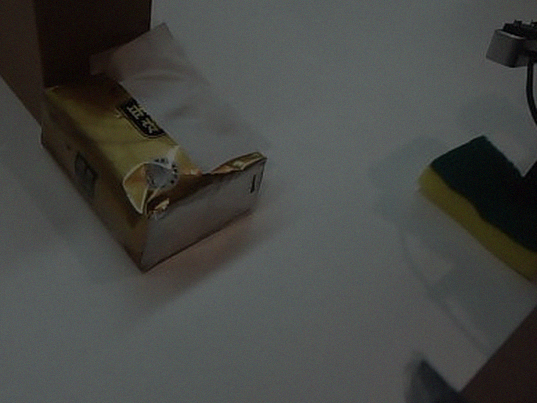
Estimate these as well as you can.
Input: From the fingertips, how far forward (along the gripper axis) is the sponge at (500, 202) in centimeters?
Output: 31.9 centimeters.
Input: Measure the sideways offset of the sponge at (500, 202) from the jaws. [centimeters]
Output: Right 20.9 centimeters.
